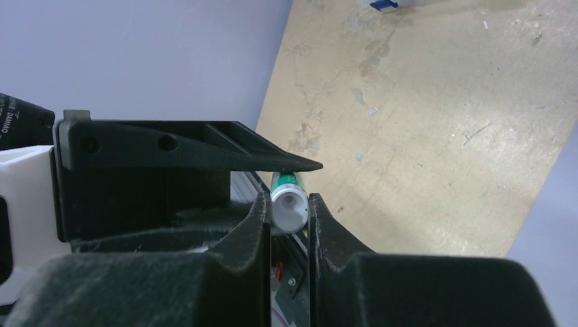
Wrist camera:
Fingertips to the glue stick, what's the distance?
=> approx 14mm
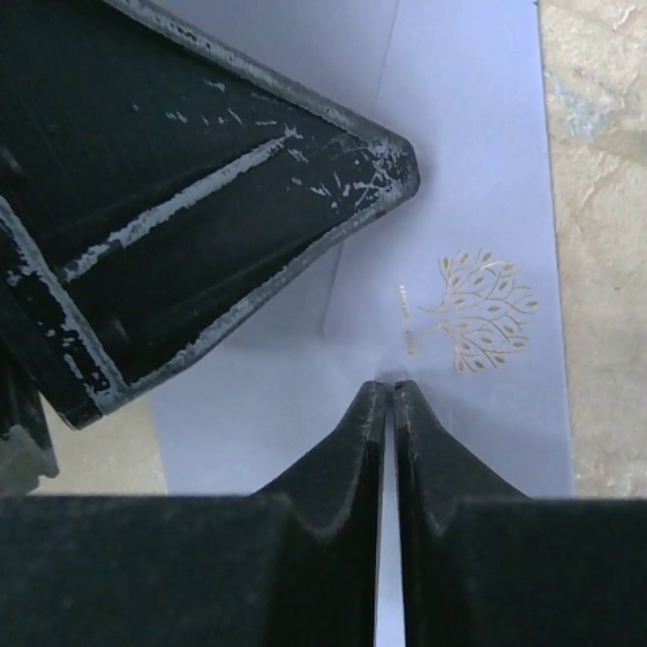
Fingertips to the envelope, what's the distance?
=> approx 34mm
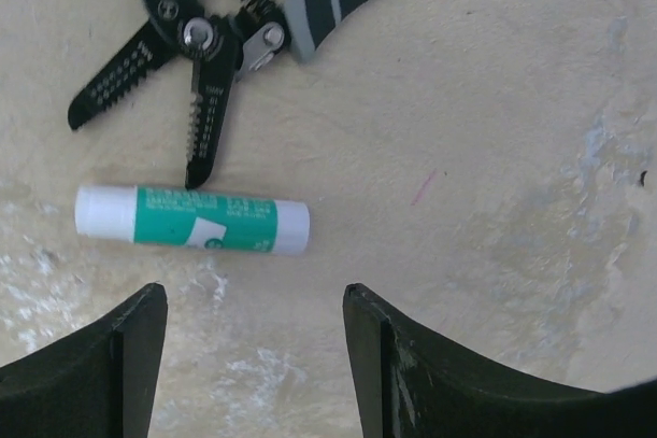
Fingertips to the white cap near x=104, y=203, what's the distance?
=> approx 61mm
